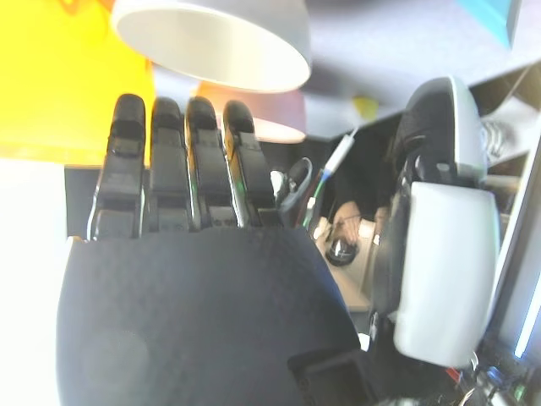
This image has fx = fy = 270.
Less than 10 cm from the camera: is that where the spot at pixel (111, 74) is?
no
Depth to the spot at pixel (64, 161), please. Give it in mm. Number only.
181
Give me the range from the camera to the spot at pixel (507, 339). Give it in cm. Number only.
39.3
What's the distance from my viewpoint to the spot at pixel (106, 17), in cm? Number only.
20.4
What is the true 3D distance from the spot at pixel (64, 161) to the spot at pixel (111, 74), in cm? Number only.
8.1
